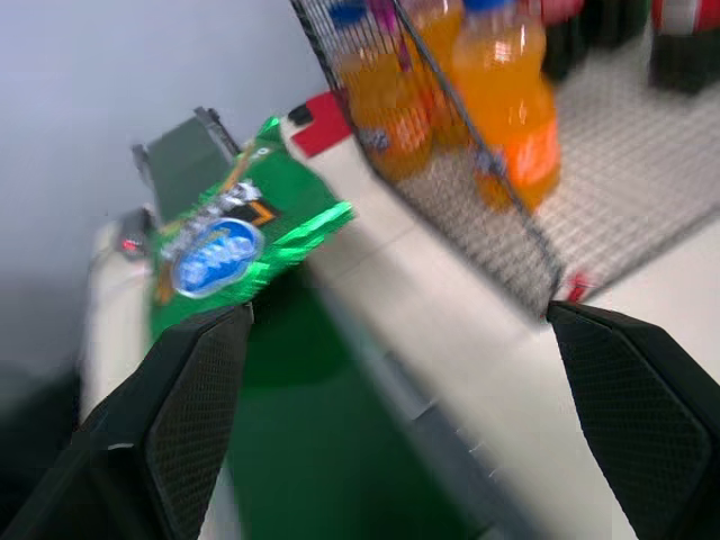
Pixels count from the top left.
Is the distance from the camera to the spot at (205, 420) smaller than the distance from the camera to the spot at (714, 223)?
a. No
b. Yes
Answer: b
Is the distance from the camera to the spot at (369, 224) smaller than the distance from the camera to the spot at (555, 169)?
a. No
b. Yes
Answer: a
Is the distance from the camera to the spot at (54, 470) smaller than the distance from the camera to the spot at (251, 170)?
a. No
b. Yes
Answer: b
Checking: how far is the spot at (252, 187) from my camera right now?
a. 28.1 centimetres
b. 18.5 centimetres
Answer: a
